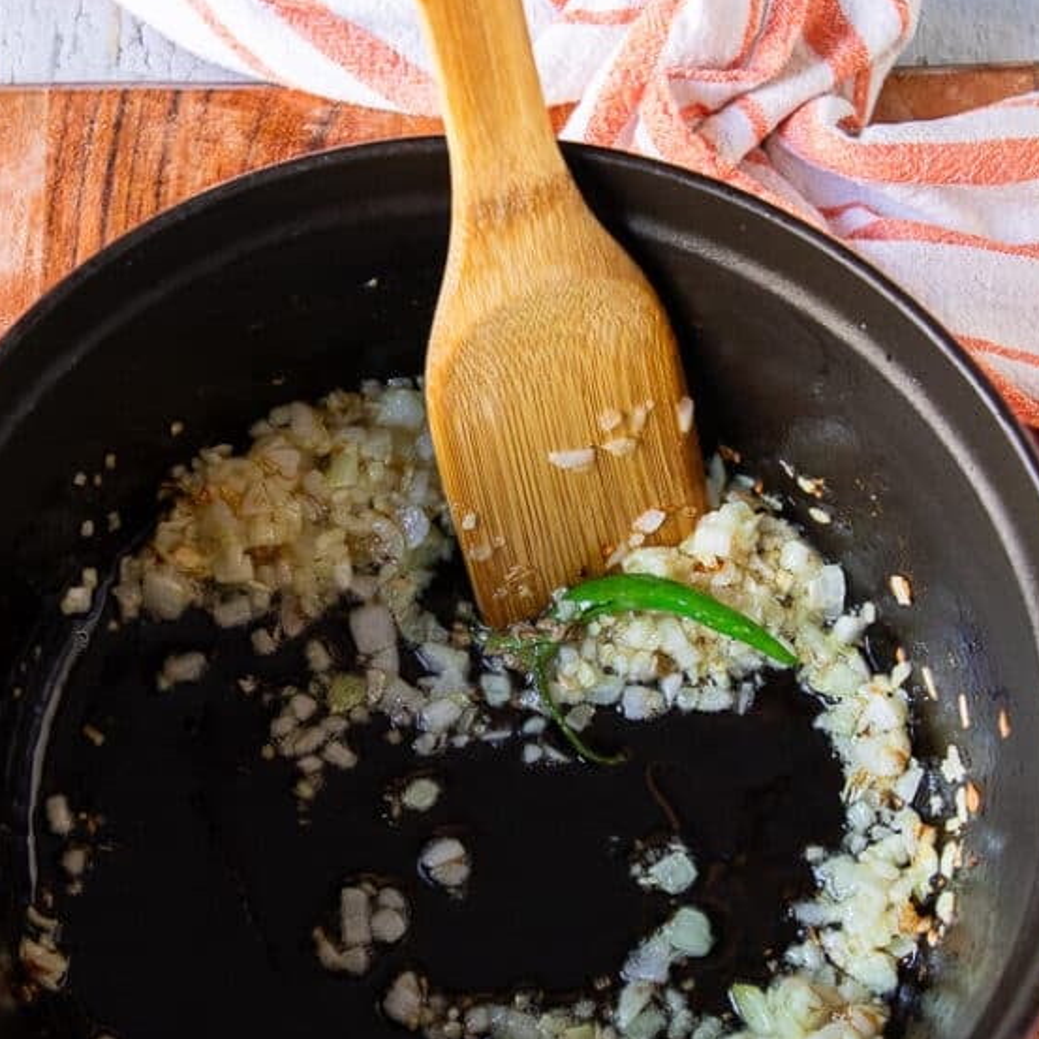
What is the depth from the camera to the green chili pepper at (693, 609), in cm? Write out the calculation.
Edges: (560, 599), (796, 658)
Real span parallel to the image plane ≈ 5.6 cm
Span in pixels = √((796 - 560)² + (658 - 599)²) = 243 px
Focal length ≈ 2790 px
Distance from the camera = focal length × real span / span in pixels = 2790 × 5.6 / 243 = 64.3 cm
